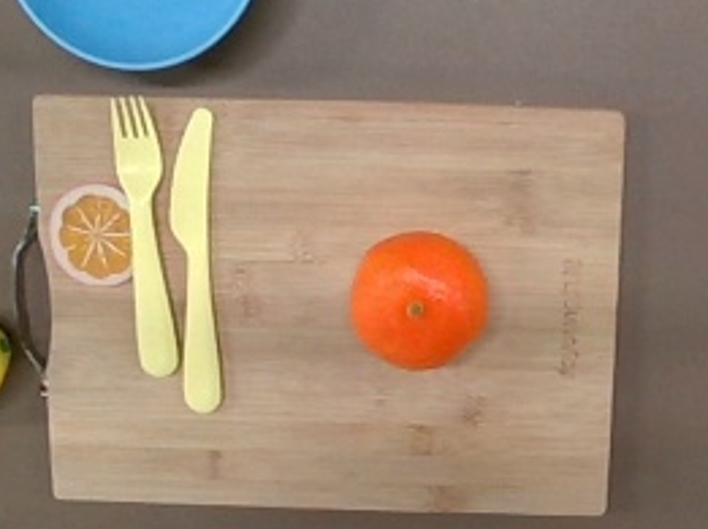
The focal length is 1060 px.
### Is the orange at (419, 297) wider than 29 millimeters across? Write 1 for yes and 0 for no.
1

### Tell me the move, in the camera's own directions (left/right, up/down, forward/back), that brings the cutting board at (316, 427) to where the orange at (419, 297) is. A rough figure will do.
Right by 66 millimeters, up by 78 millimeters, back by 73 millimeters.

